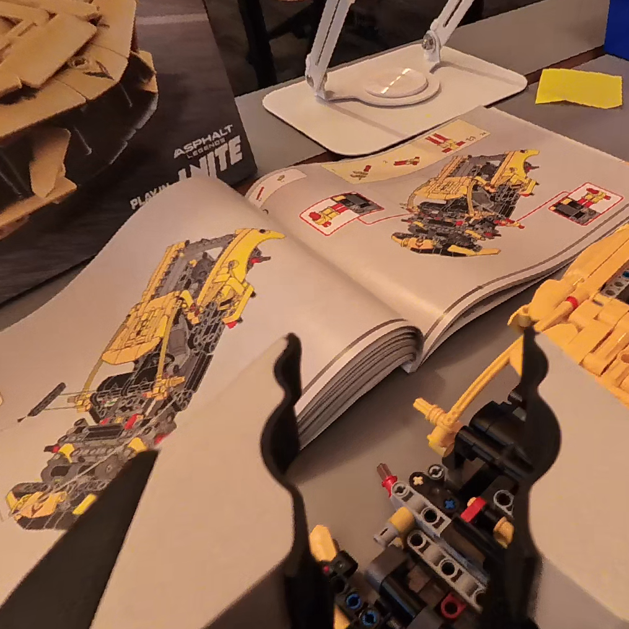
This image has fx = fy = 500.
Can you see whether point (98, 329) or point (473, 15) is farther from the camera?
point (473, 15)
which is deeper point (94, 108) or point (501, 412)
point (94, 108)
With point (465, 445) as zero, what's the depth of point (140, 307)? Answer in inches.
5.1
